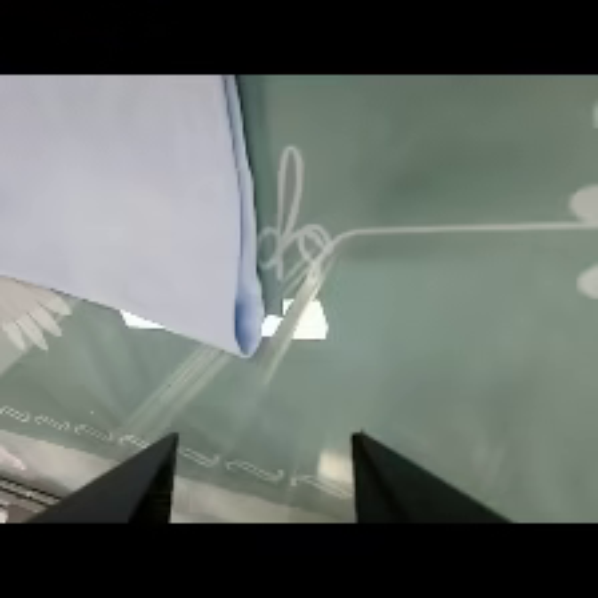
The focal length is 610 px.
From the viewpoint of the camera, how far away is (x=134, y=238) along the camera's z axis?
241 millimetres

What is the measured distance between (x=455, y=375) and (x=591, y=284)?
0.051m

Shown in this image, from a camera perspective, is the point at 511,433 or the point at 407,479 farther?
the point at 511,433

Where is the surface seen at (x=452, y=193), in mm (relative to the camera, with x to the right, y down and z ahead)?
(52, -38, 166)

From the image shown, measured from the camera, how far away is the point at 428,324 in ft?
0.630

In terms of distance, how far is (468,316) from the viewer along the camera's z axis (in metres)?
0.183

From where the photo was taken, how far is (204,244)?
0.731 feet

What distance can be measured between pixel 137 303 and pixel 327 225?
106 millimetres

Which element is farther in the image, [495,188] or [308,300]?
[308,300]

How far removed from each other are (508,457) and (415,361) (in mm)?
51

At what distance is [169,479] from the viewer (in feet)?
0.593

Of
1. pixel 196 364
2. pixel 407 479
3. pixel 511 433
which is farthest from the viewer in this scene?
pixel 196 364

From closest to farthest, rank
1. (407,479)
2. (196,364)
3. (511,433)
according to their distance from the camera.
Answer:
(407,479)
(511,433)
(196,364)

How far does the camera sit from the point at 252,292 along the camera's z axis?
22.7cm

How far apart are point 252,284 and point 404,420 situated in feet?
0.247

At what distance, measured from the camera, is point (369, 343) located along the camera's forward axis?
0.686 feet

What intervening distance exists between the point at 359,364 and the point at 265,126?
8.7cm

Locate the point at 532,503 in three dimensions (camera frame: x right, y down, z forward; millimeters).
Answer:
(100, 63, 226)

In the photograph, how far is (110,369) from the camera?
0.313 meters

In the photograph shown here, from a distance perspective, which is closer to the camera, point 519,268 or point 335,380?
point 519,268

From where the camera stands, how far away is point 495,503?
0.772 ft

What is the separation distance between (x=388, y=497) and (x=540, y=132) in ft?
0.322

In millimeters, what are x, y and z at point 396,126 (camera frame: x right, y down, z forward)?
(37, -55, 164)
